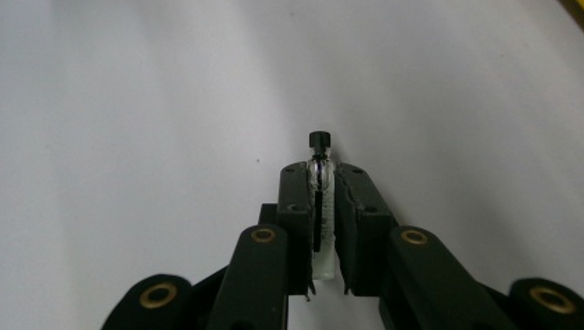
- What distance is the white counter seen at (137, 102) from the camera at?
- 142 mm or so.
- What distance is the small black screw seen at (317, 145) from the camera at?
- 100 mm or so.
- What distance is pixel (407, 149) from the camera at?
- 126 mm or so.
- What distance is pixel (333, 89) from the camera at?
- 135 mm or so.
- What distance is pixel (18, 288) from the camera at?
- 123 mm or so.
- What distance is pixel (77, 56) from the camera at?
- 151 mm or so.
